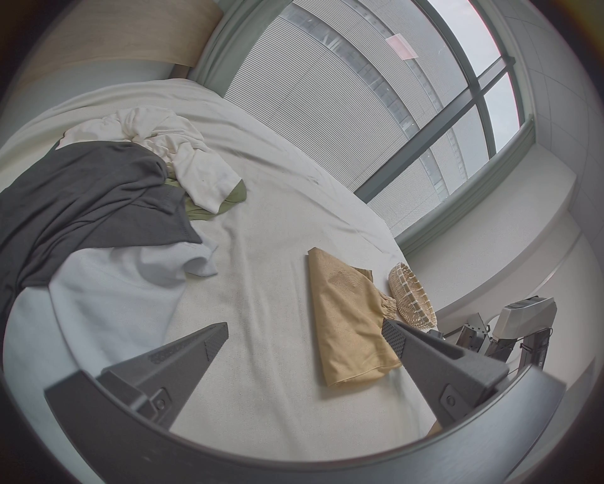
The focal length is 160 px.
From the camera, how far is point column 378, row 137? Measure in cm. Round it. Just the number.
=> 110
Tell me how far into the scene point column 196, row 226 sits, measured from the camera. Measure in cm. Round it. Just the number.
=> 21
If you stretched a string from point column 394, row 306 straight to point column 338, row 170, how long would it be? Measure in cm. Round it. Just the number.
=> 121
Work out whether point column 338, row 170 or point column 430, row 259 is the more distant one.
=> point column 430, row 259
What's the 3D distance point column 311, row 232 to point column 430, row 259? Measure in cm. Round it. Just the number.
=> 191
What's the depth to point column 311, row 232? Measure in cm. Round it. Just the number.
=> 41
depth of point column 394, row 306
Measure in cm. Round it. Just the number.
=> 35
So how far away from us is point column 351, row 207 in this picture? Measure in cm. Round it. Just the number.
=> 87
